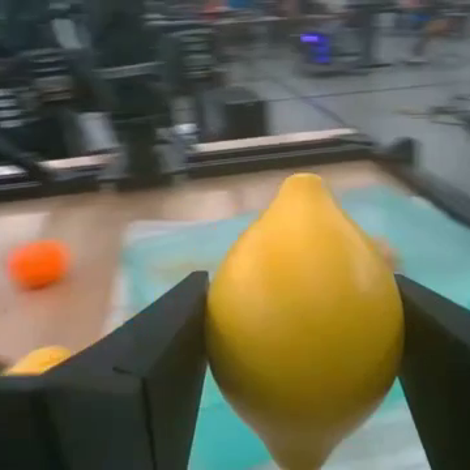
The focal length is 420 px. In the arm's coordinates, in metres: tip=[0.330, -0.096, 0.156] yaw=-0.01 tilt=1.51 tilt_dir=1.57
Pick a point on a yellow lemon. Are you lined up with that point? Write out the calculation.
Yellow lemon: pixel (304, 320)
Spot straight below the gripper: (298, 302)
Gap right in the picture ≈ -0.001 m
Gap up in the picture ≈ -0.027 m
Picture right, in the arm's axes = (cos(yaw), sin(yaw)) = (cos(-0.01), sin(-0.01)) = (1.000, -0.010)
Picture up, in the arm's axes = (-sin(yaw), cos(yaw)) = (0.010, 1.000)
Move = gap right × picture right + gap up × picture up = -0.001 × (1.000, -0.010) + (-0.027) × (0.010, 1.000) = (-0.001, -0.027) m
Target = tip + move = (0.330, -0.096) + (-0.001, -0.027) = (0.329, -0.123) m
Length of the move = √((-0.001)² + (-0.027)²) = 0.027 m
Lined up (within 0.02 m)? 0.027 ≥ 0.02, so no
